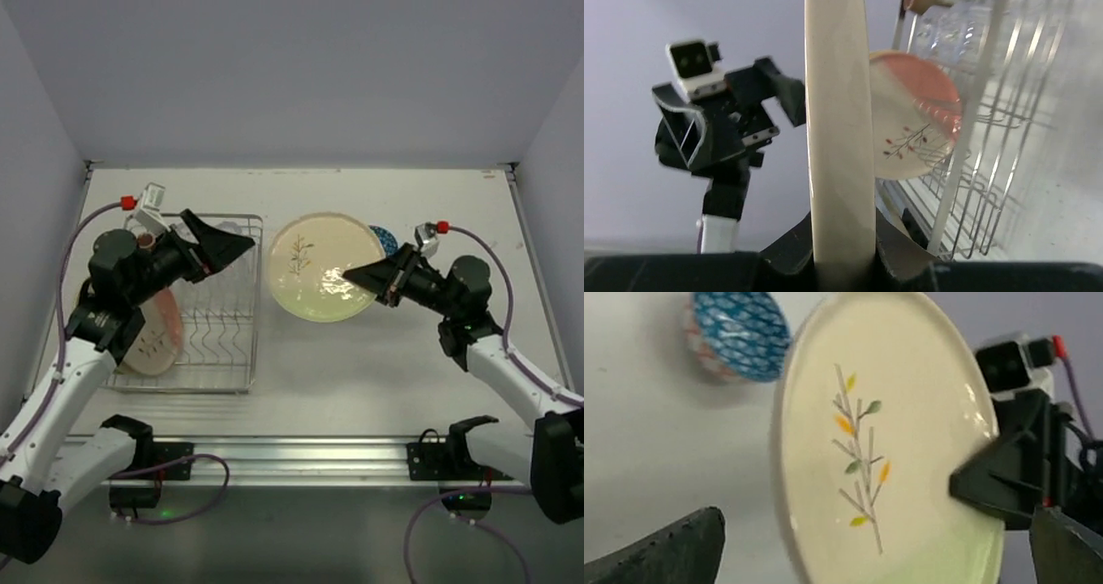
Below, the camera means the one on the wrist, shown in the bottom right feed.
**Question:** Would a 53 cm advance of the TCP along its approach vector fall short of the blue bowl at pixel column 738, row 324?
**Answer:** No.

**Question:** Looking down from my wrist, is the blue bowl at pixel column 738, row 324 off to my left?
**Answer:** Yes.

